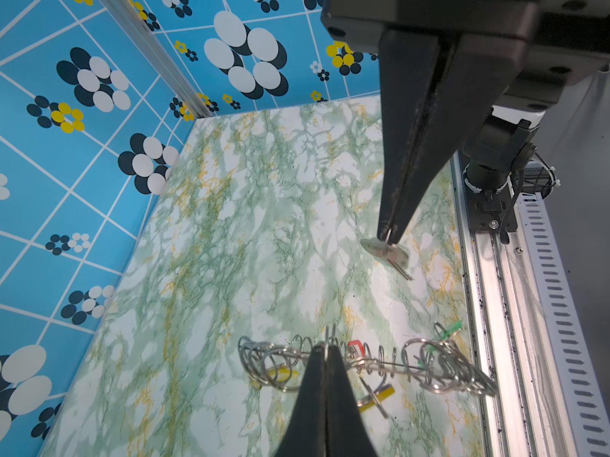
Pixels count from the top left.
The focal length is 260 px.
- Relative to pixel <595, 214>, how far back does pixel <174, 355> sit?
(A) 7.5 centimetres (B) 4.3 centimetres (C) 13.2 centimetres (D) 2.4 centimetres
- C
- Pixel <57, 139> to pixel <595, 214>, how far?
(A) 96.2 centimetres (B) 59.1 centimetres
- A
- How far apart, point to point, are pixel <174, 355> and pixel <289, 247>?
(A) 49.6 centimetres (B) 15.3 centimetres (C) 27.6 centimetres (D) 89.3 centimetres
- C
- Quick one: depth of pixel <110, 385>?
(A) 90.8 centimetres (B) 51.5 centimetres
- B
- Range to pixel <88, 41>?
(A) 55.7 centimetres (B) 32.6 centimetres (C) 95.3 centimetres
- A
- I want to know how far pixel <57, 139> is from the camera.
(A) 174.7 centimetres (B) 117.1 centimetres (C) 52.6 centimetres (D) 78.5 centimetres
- C
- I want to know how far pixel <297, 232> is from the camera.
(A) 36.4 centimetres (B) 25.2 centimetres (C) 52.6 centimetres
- C
